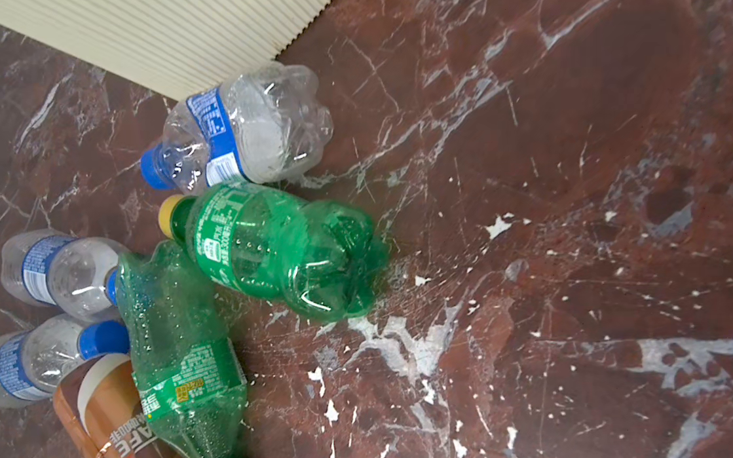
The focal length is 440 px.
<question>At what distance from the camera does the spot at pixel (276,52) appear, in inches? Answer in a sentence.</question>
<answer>The spot at pixel (276,52) appears at a camera distance of 13.0 in.</answer>
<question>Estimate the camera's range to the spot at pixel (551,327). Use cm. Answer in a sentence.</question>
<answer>Seen from the camera, the spot at pixel (551,327) lies at a depth of 20.8 cm.</answer>
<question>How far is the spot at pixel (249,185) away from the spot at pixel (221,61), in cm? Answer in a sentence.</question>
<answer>The 3D distance between the spot at pixel (249,185) and the spot at pixel (221,61) comes to 10.0 cm.</answer>
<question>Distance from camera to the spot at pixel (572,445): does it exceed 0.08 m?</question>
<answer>Yes.</answer>
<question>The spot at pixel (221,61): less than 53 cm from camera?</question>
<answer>Yes.</answer>
